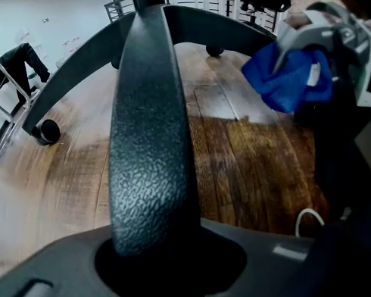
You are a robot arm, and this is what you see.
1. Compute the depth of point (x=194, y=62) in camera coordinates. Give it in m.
0.343 meters
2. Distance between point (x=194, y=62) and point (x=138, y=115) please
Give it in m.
0.373 meters
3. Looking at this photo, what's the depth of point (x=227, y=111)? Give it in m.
0.212 meters
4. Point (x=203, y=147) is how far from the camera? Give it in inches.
6.7 inches
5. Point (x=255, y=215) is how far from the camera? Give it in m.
0.121 meters
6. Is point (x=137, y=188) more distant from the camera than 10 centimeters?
No
